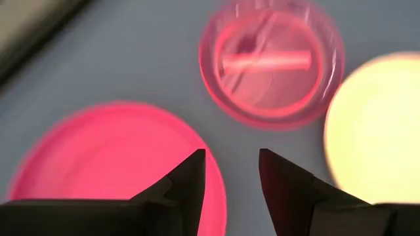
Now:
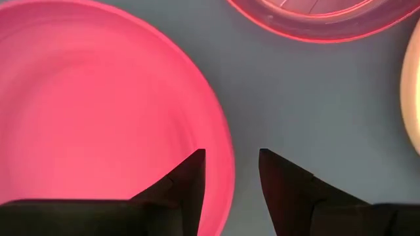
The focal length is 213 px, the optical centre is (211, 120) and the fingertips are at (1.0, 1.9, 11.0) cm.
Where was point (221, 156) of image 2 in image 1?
[217, 197]
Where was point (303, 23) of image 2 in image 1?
[263, 116]
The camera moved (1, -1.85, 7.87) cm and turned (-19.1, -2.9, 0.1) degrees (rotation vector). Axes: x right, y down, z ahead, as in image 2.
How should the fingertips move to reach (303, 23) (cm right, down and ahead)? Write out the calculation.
In image 1: (263, 116)
Lens distortion: small
Corrected for the turn = (263, 116) rotated by (19.1, 2.9, -0.1) degrees = (278, 41)
Shift in x = 278 - 303 = -25 px
Pixels from centre = 278 - 211 = 67 px
Depth = (focal length · move right - pixels from centre · move ahead) / shift = (213 · 1 - 67 · 7.87) / (-25) = (213 - 527.29) / (-25) = -314.29 / (-25) = 12.6 cm
Right of the camera = (x - centre x) · depth / focal length = (303 - 211) · 12.6 / 213 = 5.4 cm
Down from the camera = (y - centre y) · depth / focal length = (23 - 120) · 12.6 / 213 = -5.7 cm
From the fingertips = (right, down, depth) - fingertips = (5.4, -5.7, 12.6) - (1.0, 1.9, 11.0) = (4.4, -7.6, 1.6) cm
Between the fingers? no
